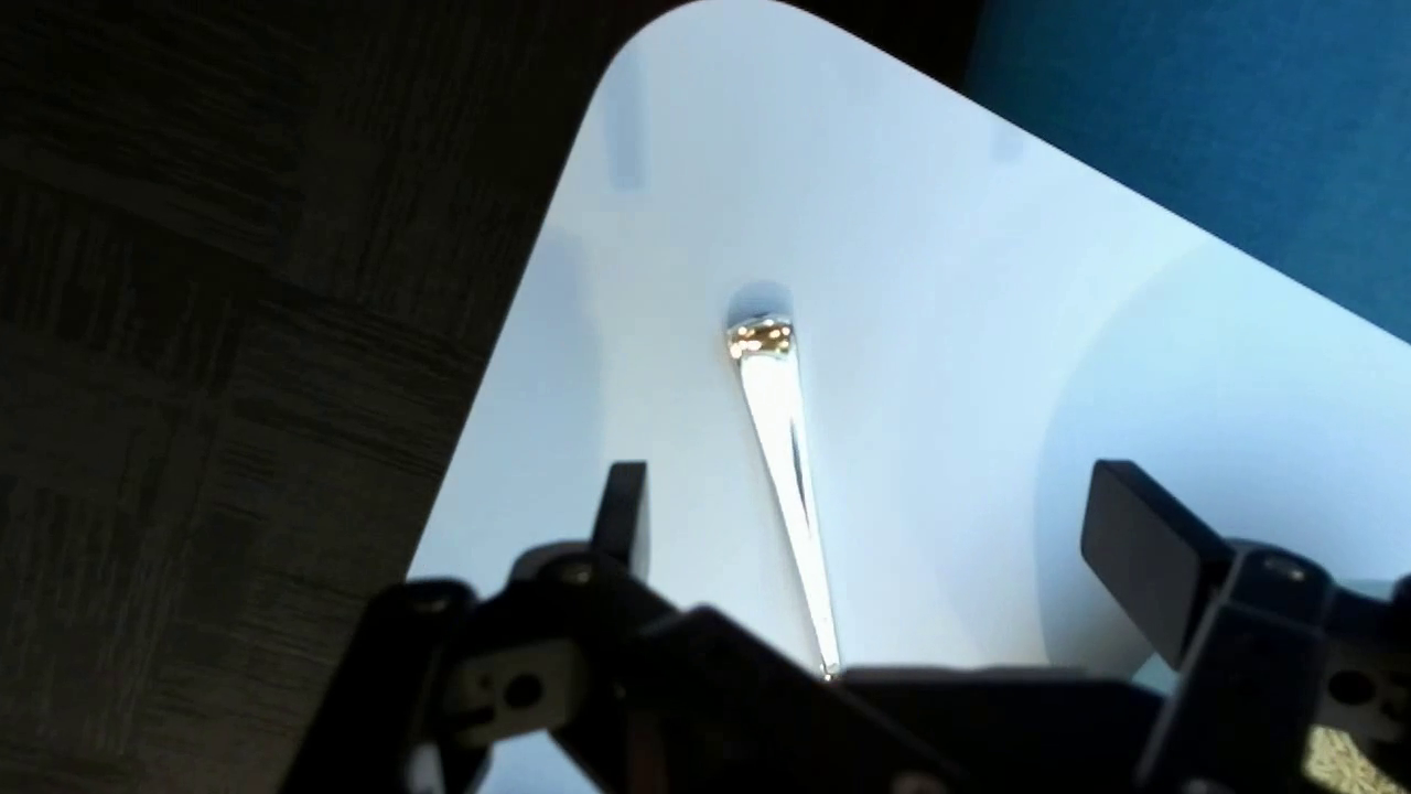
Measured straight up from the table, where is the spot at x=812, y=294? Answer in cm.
0.0 centimeters
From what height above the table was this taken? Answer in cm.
20.5 centimeters
